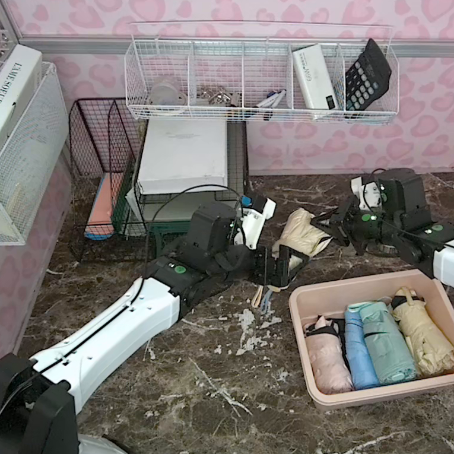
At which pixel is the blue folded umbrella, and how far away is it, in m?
(364, 375), 0.793 m
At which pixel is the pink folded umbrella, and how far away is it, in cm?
(332, 365), 81.6 cm
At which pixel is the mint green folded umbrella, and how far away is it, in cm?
(391, 359), 76.8 cm
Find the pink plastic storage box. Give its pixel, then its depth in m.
(371, 336), 0.823 m
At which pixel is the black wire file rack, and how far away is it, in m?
(120, 206), 1.078 m
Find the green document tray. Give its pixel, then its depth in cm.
(178, 213), 63.3 cm
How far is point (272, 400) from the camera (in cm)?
85.0
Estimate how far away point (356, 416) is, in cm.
82.9
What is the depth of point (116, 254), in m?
1.078
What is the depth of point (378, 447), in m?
0.795
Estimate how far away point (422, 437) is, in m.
0.806
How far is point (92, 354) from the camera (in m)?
0.473
